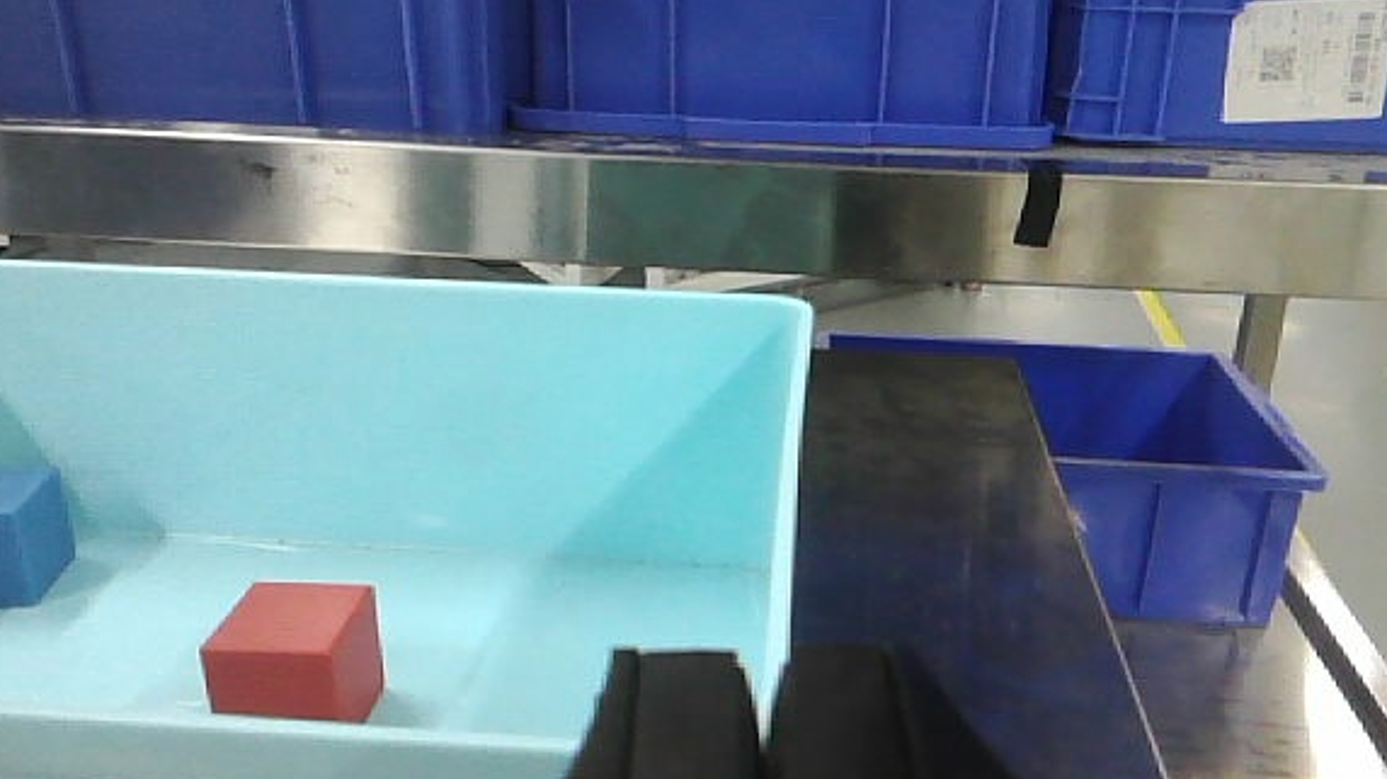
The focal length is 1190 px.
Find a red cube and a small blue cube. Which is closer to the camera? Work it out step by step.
Red cube: at (299, 649), depth: about 30.9 cm
Small blue cube: at (27, 539), depth: about 38.6 cm
Depths: 30.9 < 38.6
Closer to the camera: red cube
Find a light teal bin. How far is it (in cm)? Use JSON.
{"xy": [551, 472], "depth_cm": 41.6}
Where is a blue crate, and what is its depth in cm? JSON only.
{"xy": [847, 3], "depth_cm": 75.6}
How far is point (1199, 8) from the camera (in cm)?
76.4
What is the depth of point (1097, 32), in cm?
77.3
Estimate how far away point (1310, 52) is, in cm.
77.3
